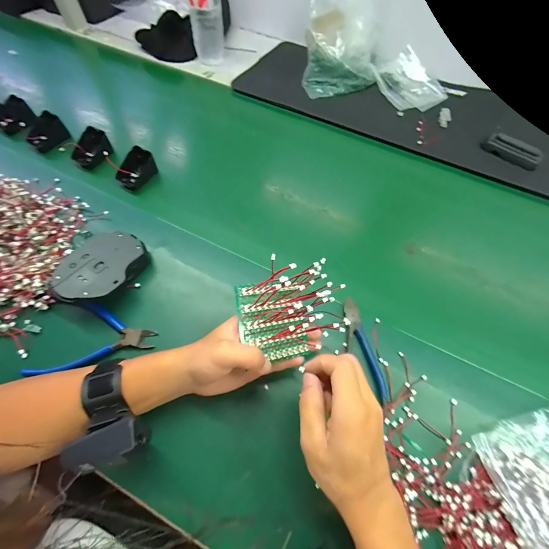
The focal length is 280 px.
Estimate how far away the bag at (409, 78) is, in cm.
67.0
